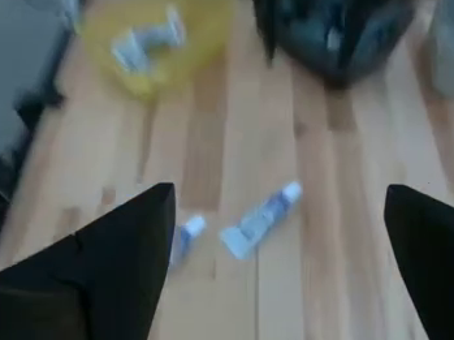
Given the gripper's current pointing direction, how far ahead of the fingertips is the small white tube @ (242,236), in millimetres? 285
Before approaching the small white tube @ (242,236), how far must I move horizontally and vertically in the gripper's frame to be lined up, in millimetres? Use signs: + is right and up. (-9, -208)
